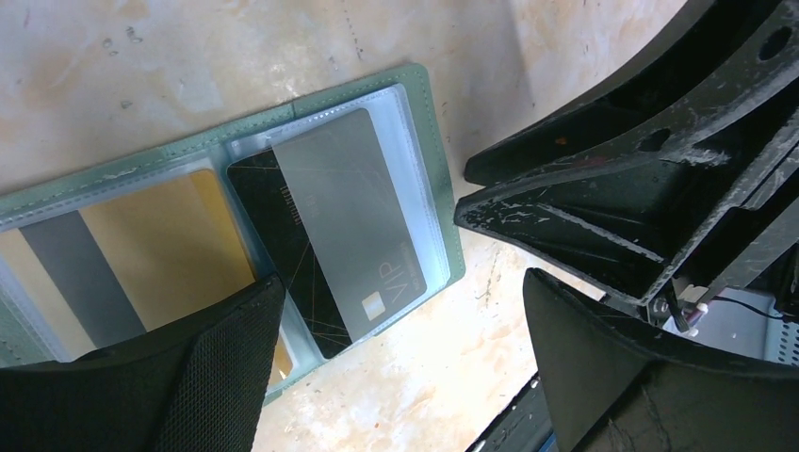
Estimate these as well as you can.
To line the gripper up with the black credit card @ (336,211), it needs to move 0.027 metres left.
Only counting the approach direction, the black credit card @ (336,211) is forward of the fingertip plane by 0.024 metres.
